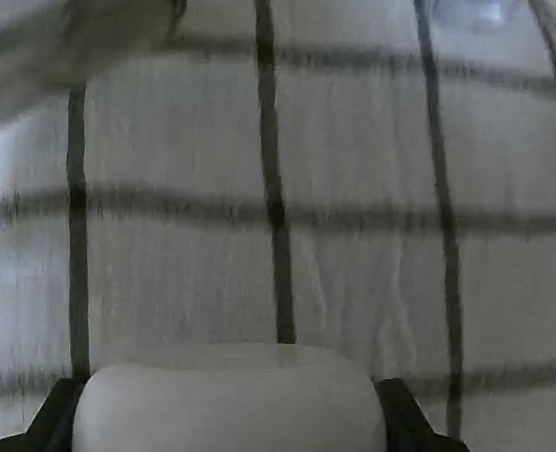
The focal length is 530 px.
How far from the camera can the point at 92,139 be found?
0.481ft

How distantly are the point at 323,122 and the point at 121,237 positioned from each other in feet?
0.229

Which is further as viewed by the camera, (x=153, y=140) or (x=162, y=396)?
(x=153, y=140)

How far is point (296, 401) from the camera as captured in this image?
0.088 meters

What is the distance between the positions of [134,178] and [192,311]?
0.138 ft

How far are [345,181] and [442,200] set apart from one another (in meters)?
0.033

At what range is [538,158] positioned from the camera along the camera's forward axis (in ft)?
0.561

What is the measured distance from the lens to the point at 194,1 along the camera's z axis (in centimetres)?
15.6

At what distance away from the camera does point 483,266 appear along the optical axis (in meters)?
0.162

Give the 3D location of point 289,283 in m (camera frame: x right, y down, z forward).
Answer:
(0.003, 0.017, 0.151)

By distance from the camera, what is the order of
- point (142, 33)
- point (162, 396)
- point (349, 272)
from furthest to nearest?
point (349, 272)
point (142, 33)
point (162, 396)

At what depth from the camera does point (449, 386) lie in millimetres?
156

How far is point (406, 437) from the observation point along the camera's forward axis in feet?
0.300

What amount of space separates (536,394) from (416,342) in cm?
5.4

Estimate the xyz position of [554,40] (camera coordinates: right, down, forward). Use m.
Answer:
(0.112, -0.075, 0.179)

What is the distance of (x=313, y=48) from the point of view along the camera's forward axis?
16.1cm

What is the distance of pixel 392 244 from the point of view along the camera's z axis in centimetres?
15.7

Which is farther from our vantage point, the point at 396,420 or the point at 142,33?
the point at 142,33

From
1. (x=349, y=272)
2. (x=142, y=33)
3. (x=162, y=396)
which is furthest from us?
(x=349, y=272)

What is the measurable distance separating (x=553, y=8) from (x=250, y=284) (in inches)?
6.07

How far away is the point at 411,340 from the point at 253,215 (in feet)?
0.202

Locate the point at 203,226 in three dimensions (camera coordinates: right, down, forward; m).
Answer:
(-0.021, 0.000, 0.149)
